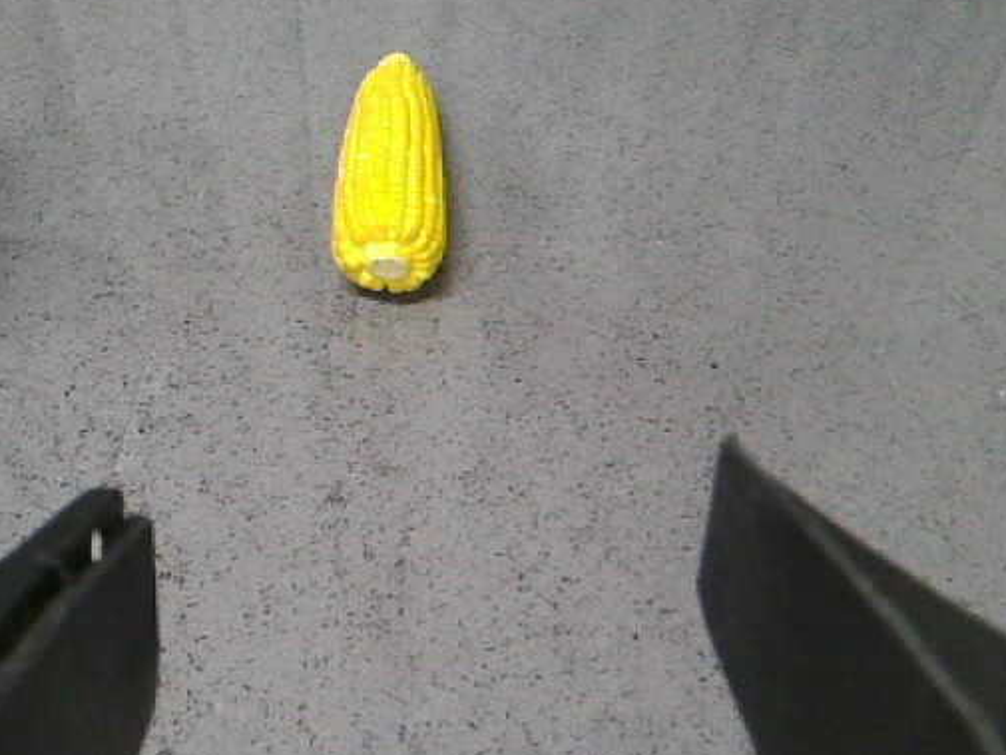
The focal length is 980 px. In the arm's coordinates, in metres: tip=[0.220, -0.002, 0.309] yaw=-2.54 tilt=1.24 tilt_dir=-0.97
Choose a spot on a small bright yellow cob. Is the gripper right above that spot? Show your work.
Small bright yellow cob: pixel (391, 184)
Spot straight below the gripper: below the picture
Gap right in the picture: about -0.013 m
Gap up in the picture: about 0.296 m
Picture right, in the arm's axes = (cos(yaw), sin(yaw)) = (cos(-2.54), sin(-2.54)) = (-0.824, -0.566)
Picture up, in the arm's axes = (-sin(yaw), cos(yaw)) = (0.566, -0.824)
Move = gap right * picture right + gap up * picture up = -0.013 * (-0.824, -0.566) + 0.296 * (0.566, -0.824) = (0.178, -0.237) m
New position = tip + move = (0.220, -0.002) + (0.178, -0.237) = (0.398, -0.239) m
Length of the move = sqrt(0.178^2 + (-0.237)^2) = 0.296 m
Lined up (within 0.02 m)? 0.296 >= 0.02, so no
